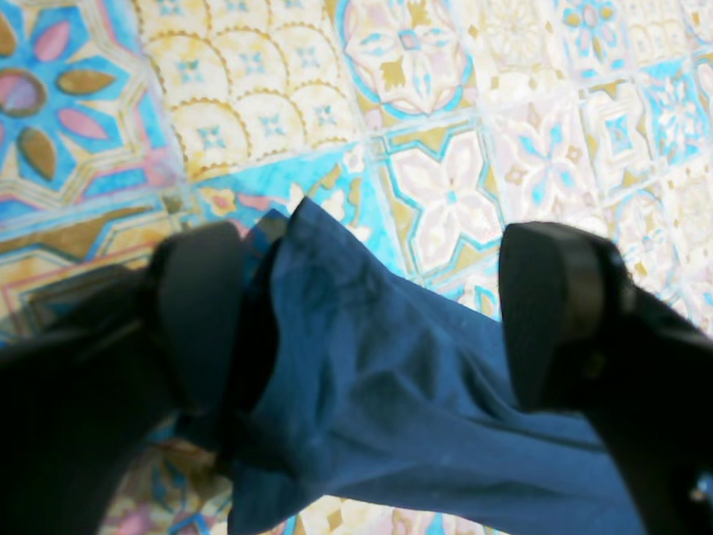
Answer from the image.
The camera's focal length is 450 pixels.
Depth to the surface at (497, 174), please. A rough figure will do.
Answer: about 11 in
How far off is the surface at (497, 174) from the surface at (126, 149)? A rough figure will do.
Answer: about 8 in
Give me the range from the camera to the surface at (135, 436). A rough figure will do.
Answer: about 3 in
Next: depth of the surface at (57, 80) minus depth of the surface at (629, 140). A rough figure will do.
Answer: about -6 in
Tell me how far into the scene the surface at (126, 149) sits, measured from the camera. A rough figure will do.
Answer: about 7 in
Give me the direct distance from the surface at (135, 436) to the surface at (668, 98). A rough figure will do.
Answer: about 18 in
